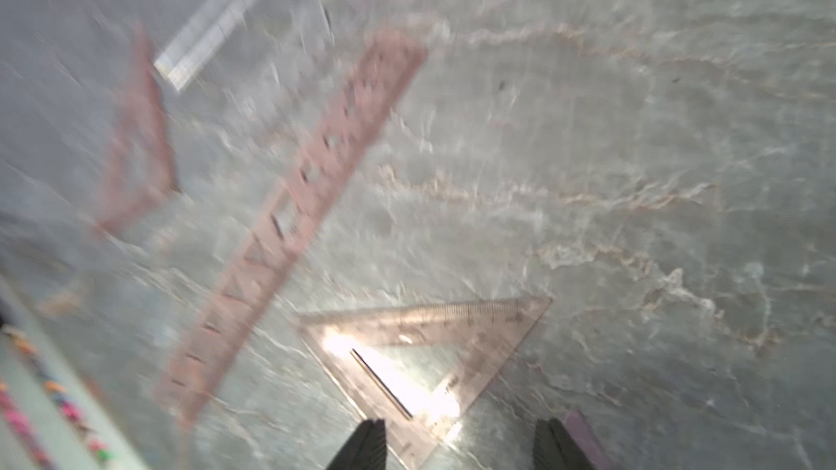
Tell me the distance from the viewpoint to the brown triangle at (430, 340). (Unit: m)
0.147

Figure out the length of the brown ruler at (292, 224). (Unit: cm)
20.9

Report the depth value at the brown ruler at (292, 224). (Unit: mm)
171

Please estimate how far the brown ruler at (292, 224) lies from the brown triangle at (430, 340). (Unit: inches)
3.5

